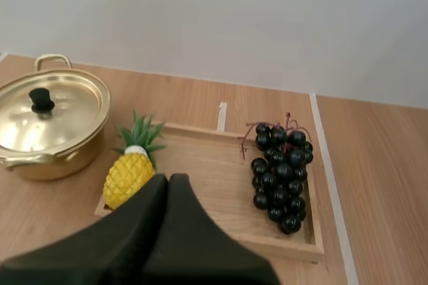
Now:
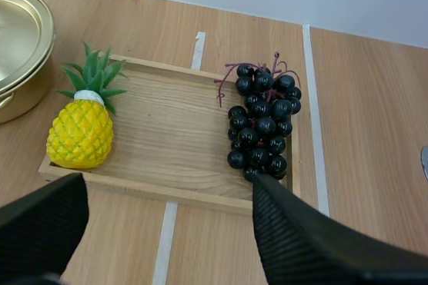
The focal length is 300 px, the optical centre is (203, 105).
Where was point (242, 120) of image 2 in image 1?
[263, 167]
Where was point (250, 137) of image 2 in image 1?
[271, 181]
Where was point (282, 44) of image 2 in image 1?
[292, 109]
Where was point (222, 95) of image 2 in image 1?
[245, 150]
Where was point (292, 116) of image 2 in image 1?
[306, 165]
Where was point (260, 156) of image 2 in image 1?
[281, 196]
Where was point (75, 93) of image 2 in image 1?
[126, 148]
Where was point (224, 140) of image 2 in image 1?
[249, 189]
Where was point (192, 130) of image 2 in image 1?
[220, 181]
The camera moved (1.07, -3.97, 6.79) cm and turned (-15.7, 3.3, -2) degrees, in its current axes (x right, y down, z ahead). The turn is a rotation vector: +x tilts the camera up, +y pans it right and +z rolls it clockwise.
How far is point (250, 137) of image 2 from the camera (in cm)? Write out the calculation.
Same point in image 1: (271, 181)
Lens distortion: small
Without the rotation = (271, 181) rotated by (15.7, -3.3, 2) degrees = (250, 99)
Disparity in y = 99 - 137 = -38 px
Pixels from centre = 99 - 105 = -6 px
Depth = (focal length × move down - pixels from centre × move ahead) / disparity = (300 × (-3.97) - (-6) × 6.79) / (-38) = (-1191 - (-40.74)) / (-38) = -1150.26 / (-38) = 30.3 cm
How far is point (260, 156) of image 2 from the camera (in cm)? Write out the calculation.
Same point in image 1: (281, 196)
Lens distortion: small
Without the rotation = (281, 196) rotated by (15.7, -3.3, 2) degrees = (258, 113)
Disparity in y = 113 - 156 = -43 px
Pixels from centre = 113 - 105 = 8 px
Depth = (focal length × move down - pixels from centre × move ahead) / disparity = (300 × (-3.97) - 8 × 6.79) / (-43) = (-1191 - 54.32) / (-43) = -1245.32 / (-43) = 29.0 cm
